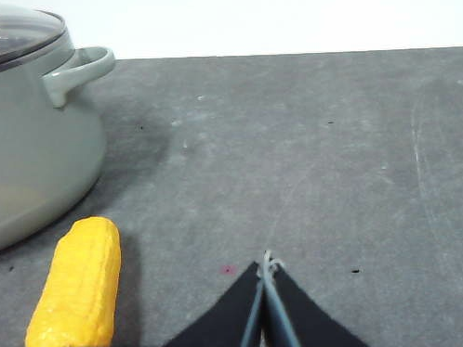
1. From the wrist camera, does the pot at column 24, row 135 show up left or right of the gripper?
Left
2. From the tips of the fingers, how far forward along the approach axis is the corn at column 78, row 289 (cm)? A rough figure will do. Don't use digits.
Ten centimetres
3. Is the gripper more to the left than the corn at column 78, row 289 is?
No
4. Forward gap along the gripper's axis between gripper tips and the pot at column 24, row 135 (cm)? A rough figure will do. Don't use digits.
Eighteen centimetres
